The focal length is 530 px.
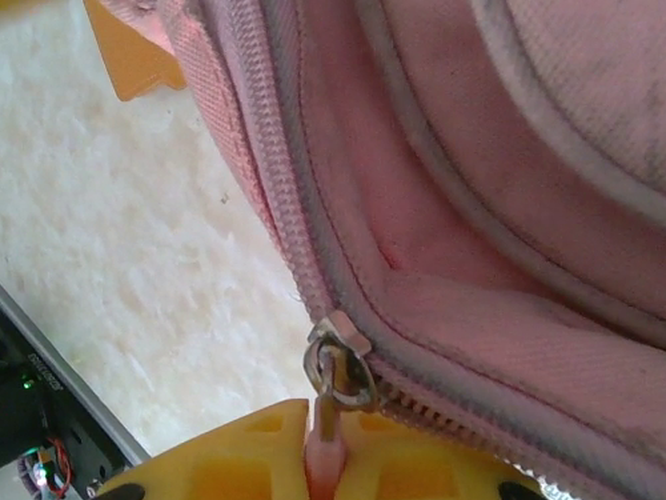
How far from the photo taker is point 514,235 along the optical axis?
0.445 feet

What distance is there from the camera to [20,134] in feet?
1.123

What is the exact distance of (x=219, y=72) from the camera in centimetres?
8.8

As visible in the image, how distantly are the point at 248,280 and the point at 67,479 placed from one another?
0.912 feet

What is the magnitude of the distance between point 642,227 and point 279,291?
0.502 ft

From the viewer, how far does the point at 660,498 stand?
0.067 meters

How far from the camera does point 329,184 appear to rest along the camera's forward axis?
0.088 m

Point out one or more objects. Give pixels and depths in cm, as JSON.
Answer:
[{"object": "metal slider", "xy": [333, 371], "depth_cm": 7.9}, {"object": "backpack", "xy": [520, 171], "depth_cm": 12.8}]

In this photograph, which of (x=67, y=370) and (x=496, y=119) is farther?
(x=67, y=370)

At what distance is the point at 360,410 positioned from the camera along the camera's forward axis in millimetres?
80

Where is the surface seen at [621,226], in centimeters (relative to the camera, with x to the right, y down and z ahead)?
(6.5, -0.6, 12.1)

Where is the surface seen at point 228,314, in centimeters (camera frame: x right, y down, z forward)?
(-5.2, 3.2, 26.2)

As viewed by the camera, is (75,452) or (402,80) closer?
(402,80)

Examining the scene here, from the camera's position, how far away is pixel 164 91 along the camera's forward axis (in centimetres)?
25.0

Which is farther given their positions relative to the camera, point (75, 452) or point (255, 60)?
point (75, 452)

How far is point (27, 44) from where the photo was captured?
312mm

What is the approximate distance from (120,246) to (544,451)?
11.01 inches

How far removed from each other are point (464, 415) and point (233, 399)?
8.63 inches
